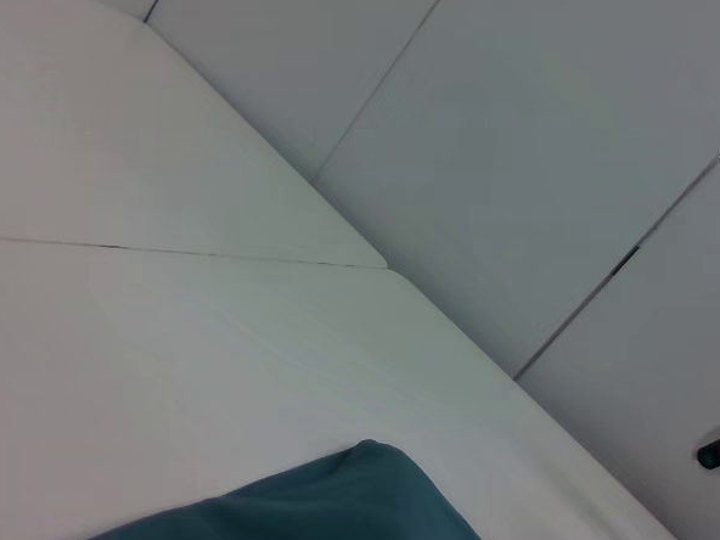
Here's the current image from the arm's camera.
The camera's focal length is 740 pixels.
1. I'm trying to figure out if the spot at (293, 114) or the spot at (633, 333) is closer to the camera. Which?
The spot at (633, 333).
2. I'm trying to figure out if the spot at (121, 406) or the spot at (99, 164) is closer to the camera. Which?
The spot at (121, 406).
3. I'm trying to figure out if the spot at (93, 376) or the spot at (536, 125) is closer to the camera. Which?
The spot at (93, 376).
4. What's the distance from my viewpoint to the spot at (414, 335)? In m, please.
0.775 meters.
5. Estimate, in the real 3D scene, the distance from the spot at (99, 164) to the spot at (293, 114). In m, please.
0.460 meters.
